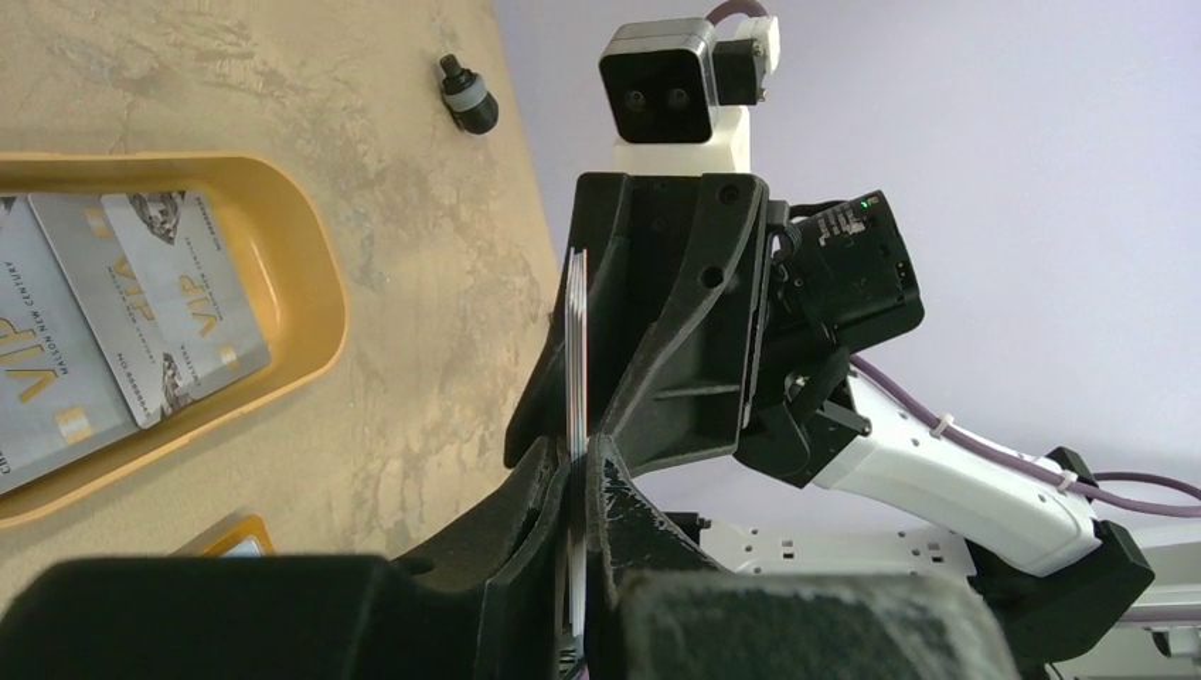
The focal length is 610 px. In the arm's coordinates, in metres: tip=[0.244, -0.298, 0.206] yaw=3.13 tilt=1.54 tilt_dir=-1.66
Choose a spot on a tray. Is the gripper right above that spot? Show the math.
Tray: at (268, 220)
Going straight down, the gripper lands at: (34, 546)
Gap right in the image ≈ 0.002 m
Gap up in the image ≈ 0.157 m
Image right, in the arm's axes = (cos(yaw), sin(yaw)) = (cos(3.13), sin(3.13)) = (-1.000, 0.012)
Image up, in the arm's axes = (-sin(yaw), cos(yaw)) = (-0.012, -1.000)
Move = gap right · image right + gap up · image up = 0.002 · (-1.000, 0.012) + 0.157 · (-0.012, -1.000) = (-0.004, -0.157) m
Goal = tip + move = (0.244, -0.298) + (-0.004, -0.157) = (0.240, -0.455) m
Length of the move = √((-0.004)² + (-0.157)²) = 0.157 m
Lined up (within 0.02 m)? 0.157 ≥ 0.02, so no
